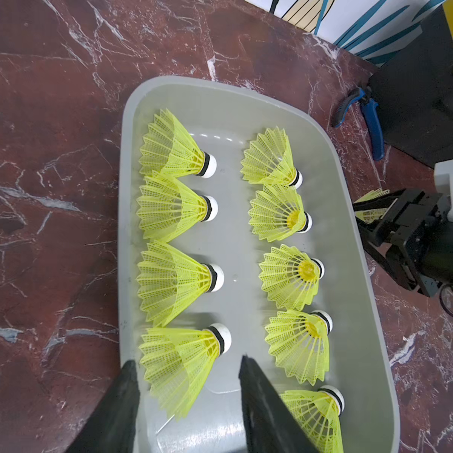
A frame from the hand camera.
Along the tool's pointing axis, how far past the tip is the shallow grey-beige plastic tray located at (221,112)?
1: 24.1 centimetres
2: 11.5 centimetres
3: 16.6 centimetres
-> 1
Along the gripper's pointing direction, would the pinched shuttlecock located at (181,353) lie beyond a 3 centimetres advance?
1: No
2: Yes
-> 2
How far away along the pointing direction is the neon yellow-green plastic shuttlecock located at (296,338) from the gripper fingertips?
1: 20.7 centimetres
2: 33.5 centimetres
3: 12.8 centimetres
4: 7.9 centimetres
-> 3
For alignment with the shallow grey-beige plastic tray, how should the TCP move sideways and vertically in the tool frame?
1: left 3.6 centimetres and down 6.6 centimetres
2: right 3.6 centimetres and up 6.6 centimetres
3: left 3.6 centimetres and up 6.6 centimetres
4: right 3.6 centimetres and down 6.6 centimetres
-> 2
Give me the side offset to the neon yellow-green plastic shuttlecock located at (296,338), measured from the fingertips.
1: left 11.5 centimetres
2: right 11.5 centimetres
-> 2
how far sideways is the pinched shuttlecock located at (181,353) from the tool tip
[cm]
-> Left 0.6 centimetres.
